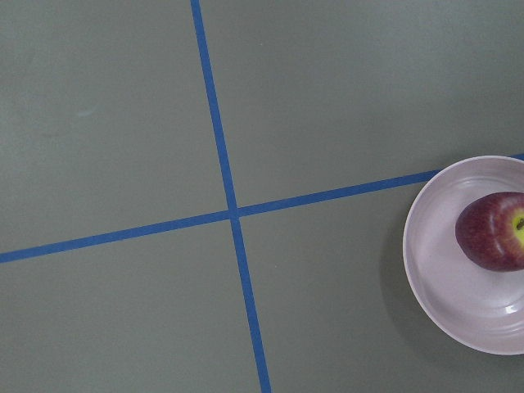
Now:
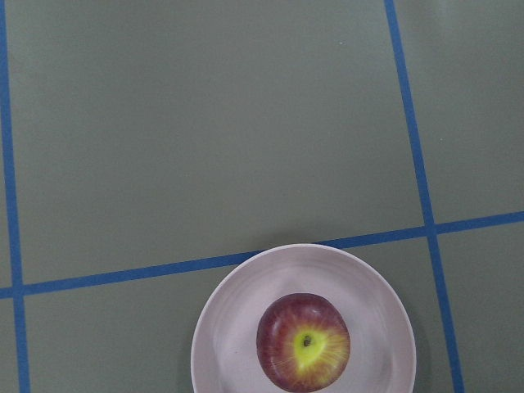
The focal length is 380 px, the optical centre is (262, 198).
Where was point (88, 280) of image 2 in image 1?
[294, 201]
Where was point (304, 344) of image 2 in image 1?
[517, 227]
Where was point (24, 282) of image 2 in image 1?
[238, 206]
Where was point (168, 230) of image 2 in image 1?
[357, 156]
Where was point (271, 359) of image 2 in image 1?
[495, 238]
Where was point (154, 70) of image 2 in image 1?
[331, 22]
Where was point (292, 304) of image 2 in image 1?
[499, 197]
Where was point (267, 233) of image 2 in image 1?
[443, 155]
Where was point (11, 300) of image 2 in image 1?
[229, 221]
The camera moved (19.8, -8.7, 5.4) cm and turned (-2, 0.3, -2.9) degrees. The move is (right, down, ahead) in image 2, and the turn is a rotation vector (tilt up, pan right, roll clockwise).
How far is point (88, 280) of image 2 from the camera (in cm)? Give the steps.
Match in image 1: (294, 201)
Lens distortion: small
Corrected for the turn = (294, 201) rotated by (2, -0.3, 2.9) degrees = (292, 189)
Disparity in x = 292 - 88 = 204 px
Pixels from centre = 292 - 262 = 30 px
Depth = (focal length * move right - pixels from centre * move ahead) / disparity = (380 * 19.8 - 30 * 5.4) / 204 = (7524 - 162) / 204 = 7362 / 204 = 36.1 cm
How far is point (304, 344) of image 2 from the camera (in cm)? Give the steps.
Match in image 1: (517, 227)
Lens distortion: small
Corrected for the turn = (517, 227) rotated by (2, -0.3, 2.9) degrees = (512, 226)
Disparity in x = 512 - 304 = 208 px
Pixels from centre = 512 - 262 = 250 px
Depth = (focal length * move right - pixels from centre * move ahead) / disparity = (380 * 19.8 - 250 * 5.4) / 208 = (7524 - 1350) / 208 = 6174 / 208 = 29.7 cm
